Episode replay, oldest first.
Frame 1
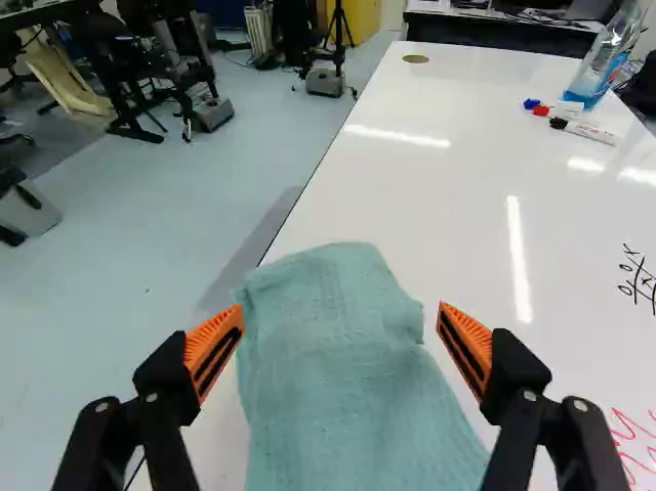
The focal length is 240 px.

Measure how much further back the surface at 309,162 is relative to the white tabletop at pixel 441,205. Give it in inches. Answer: The surface at 309,162 is 55.5 in farther back.
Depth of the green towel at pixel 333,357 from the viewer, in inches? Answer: Its depth is about 6.3 in.
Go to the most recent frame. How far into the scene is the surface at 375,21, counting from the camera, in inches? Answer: That's 149.1 in.
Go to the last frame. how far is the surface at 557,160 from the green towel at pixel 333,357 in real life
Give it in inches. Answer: ~19.1 in
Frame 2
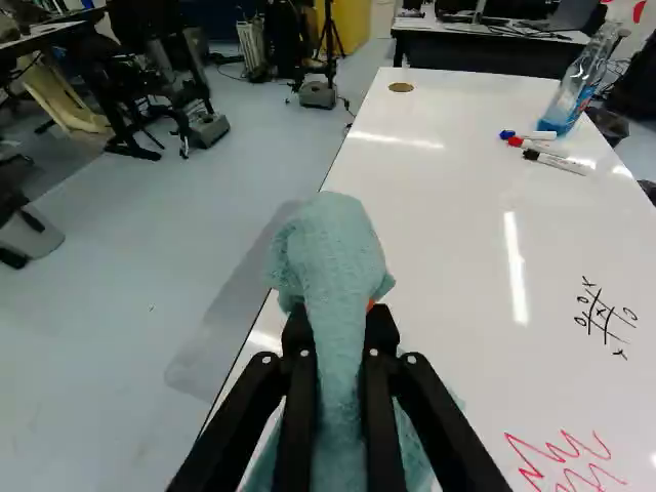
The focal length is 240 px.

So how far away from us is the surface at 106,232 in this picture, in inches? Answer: Close to 58.0 in.
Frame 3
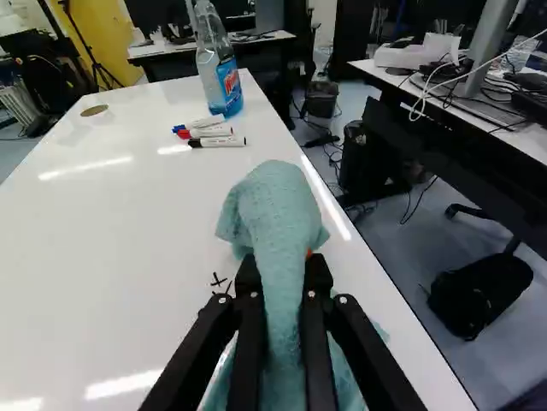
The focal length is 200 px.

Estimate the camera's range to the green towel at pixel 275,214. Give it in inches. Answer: Estimated at 5.7 in.
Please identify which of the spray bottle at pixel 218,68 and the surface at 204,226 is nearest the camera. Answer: the surface at 204,226
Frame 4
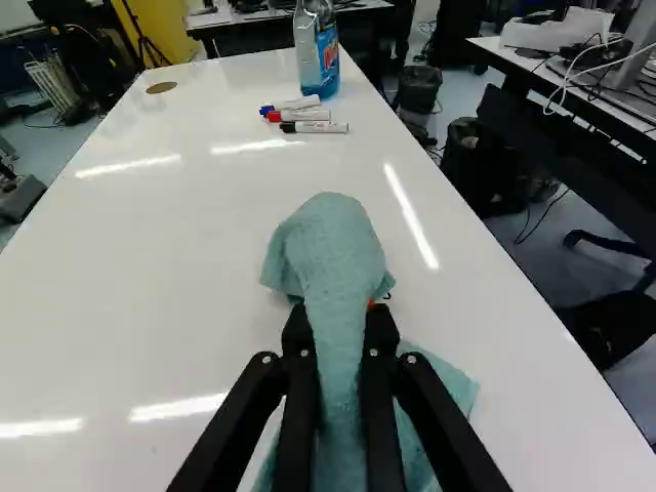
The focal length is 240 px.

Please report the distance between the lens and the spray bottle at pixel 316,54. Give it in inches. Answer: The spray bottle at pixel 316,54 sits about 17.6 in away.
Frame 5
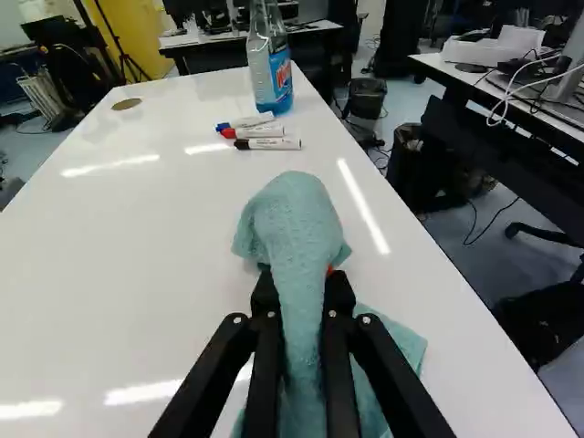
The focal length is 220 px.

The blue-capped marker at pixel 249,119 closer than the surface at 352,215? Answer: No.
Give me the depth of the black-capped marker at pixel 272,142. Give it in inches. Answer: Estimated at 15.0 in.
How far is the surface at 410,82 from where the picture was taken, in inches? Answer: Its depth is about 107.1 in.
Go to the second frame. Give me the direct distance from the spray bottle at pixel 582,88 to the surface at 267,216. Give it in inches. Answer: About 55.5 in, straight-line.
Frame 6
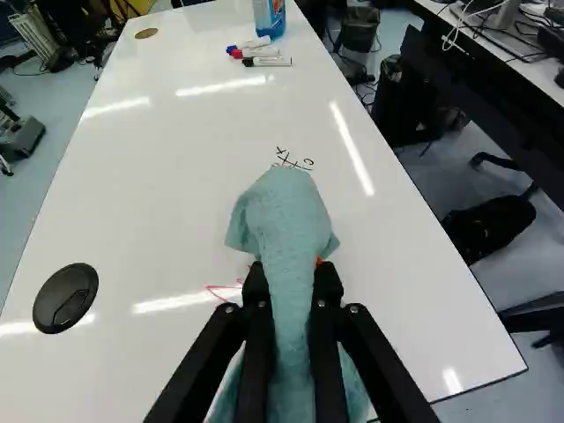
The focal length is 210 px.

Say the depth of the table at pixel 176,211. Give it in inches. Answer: Approximately 12.1 in.
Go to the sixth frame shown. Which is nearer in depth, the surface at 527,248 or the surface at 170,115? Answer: The surface at 170,115 is closest.
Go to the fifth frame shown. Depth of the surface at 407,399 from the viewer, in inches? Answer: Somewhere near 3.4 in.
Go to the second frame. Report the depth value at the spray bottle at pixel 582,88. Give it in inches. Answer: 19.0 in.
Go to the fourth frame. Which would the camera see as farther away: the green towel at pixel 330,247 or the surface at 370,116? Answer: Farther: the surface at 370,116
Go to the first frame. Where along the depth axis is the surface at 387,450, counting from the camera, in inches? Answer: 5.6 in or so.
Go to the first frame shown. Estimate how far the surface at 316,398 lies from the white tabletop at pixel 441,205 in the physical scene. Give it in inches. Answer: Estimated: 10.7 in.
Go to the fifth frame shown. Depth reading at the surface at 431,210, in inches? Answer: It's 51.4 in away.
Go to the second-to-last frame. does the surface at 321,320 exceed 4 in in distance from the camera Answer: Yes.
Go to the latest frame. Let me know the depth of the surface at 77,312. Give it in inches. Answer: The surface at 77,312 sits about 9.3 in away.
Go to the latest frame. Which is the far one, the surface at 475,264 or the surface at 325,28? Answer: The surface at 325,28 is deeper.
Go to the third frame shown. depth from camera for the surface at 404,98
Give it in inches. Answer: The depth is 22.9 in.
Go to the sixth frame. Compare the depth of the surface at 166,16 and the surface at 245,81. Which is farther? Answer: The surface at 166,16 is farther.
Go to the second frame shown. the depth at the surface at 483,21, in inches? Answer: I'd say 56.6 in.
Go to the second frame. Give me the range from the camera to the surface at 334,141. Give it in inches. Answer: Maybe 81.3 in.
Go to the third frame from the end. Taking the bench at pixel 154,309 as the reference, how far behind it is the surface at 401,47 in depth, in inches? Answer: About 94.3 in further away.
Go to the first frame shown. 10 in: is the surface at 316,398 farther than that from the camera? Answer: No.
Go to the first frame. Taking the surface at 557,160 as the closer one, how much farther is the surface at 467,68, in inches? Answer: Close to 10.5 in.
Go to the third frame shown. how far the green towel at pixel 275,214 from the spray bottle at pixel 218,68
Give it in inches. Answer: My estimate is 17.6 in.
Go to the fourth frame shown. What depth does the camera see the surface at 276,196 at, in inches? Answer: The camera is 12.8 in from the surface at 276,196.
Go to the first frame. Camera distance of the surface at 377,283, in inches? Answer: 8.3 in or so.
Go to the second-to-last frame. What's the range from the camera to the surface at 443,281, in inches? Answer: 8.5 in or so.
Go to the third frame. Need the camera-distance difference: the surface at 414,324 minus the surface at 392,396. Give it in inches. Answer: 4.5 in, approximately.
